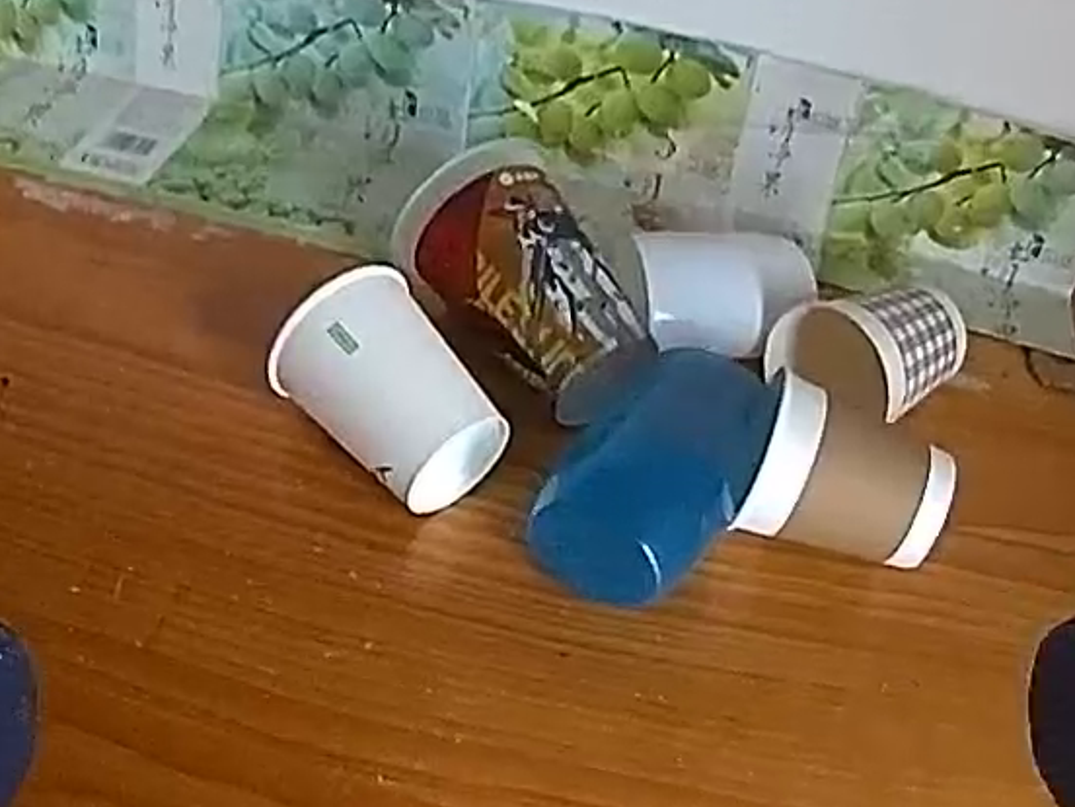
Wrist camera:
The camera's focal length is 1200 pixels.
Would shoving the checked cup located at (881, 347) leftward bring it closer to the middle of the picture? yes
Setting something down next to the dark printed cup located at (524, 269) but not between the checked cup located at (881, 347) and the dark printed cup located at (524, 269), which side of the dark printed cup located at (524, 269) should it go, left or right? left
To find the small white cup located at (725, 289) in a copy of this photo rotated 180 degrees, should you look on the left or right? left
